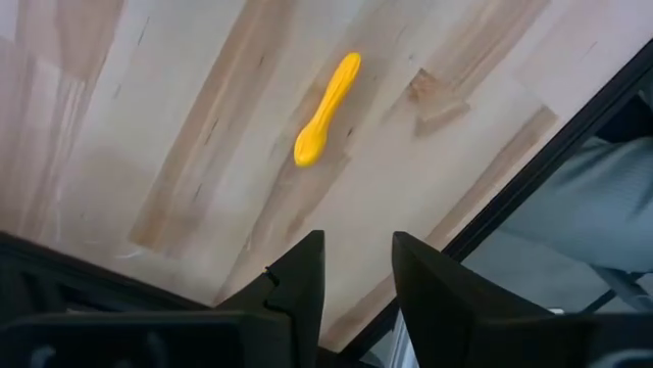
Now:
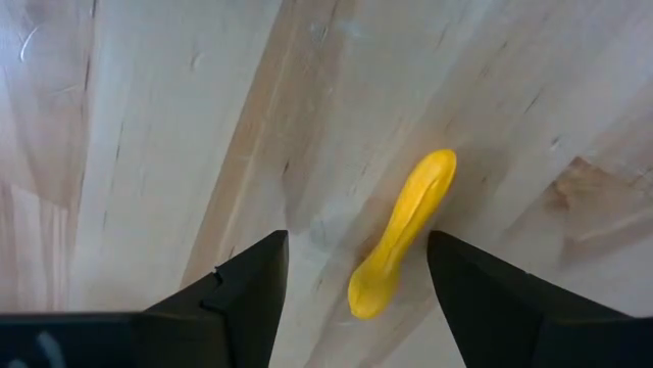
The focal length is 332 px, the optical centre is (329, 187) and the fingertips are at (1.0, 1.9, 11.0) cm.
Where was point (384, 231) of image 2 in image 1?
[319, 107]
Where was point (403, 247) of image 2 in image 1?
[328, 115]
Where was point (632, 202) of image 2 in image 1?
[447, 98]
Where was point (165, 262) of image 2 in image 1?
[160, 133]
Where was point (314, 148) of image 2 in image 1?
[280, 49]
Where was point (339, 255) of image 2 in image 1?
[289, 127]
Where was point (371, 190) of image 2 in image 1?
[313, 79]
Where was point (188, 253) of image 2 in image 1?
[180, 125]
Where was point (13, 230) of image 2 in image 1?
[29, 97]
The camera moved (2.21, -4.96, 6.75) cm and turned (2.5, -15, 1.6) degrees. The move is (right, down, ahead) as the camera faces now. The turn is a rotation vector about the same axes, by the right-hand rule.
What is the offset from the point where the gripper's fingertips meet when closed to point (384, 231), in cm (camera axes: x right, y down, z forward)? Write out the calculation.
Match in image 1: (319, 107)
Lens distortion: small
Corrected for the turn = (319, 107) rotated by (-2.5, 15, -1.6) degrees = (405, 119)
Parallax in y = 119 − 231 = -112 px
Pixels from centre = 119 − 187 = -68 px
Depth = (focal length × move down − pixels from centre × move ahead) / parallax = (332 × (-4.96) − (-68) × 6.75) / (-112) = (-1646.72 − (-459)) / (-112) = -1187.72 / (-112) = 10.6 cm
Right of the camera = (x − centre x) × depth / focal length = (384 − 329) × 10.6 / 332 = 1.8 cm
Down from the camera = (y − centre y) × depth / focal length = (231 − 187) × 10.6 / 332 = 1.4 cm
Offset = (right, down, depth) − fingertips = (1.8, 1.4, 10.6) − (1.0, 1.9, 11.0) = (0.8, -0.5, -0.4) cm
Would closing now pinch that exact spot? yes
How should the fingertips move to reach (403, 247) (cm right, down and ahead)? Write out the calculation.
Match in image 1: (328, 115)
Lens distortion: small
Corrected for the turn = (328, 115) rotated by (-2.5, 15, -1.6) degrees = (415, 127)
Parallax in y = 127 − 247 = -120 px
Pixels from centre = 127 − 187 = -60 px
Depth = (focal length × move down − pixels from centre × move ahead) / parallax = (332 × (-4.96) − (-60) × 6.75) / (-120) = (-1646.72 − (-405)) / (-120) = -1241.72 / (-120) = 10.3 cm
Right of the camera = (x − centre x) × depth / focal length = (403 − 329) × 10.3 / 332 = 2.3 cm
Down from the camera = (y − centre y) × depth / focal length = (247 − 187) × 10.3 / 332 = 1.9 cm
Offset = (right, down, depth) − fingertips = (2.3, 1.9, 10.3) − (1.0, 1.9, 11.0) = (1.3, 0.0, -0.7) cm
Would closing now pinch that exact spot? yes
